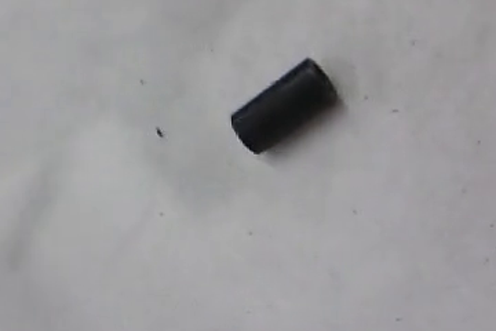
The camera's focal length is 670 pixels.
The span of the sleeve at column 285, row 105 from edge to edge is 17 mm.
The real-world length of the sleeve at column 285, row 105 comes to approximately 34 mm.
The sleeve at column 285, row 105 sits 211 mm from the camera.
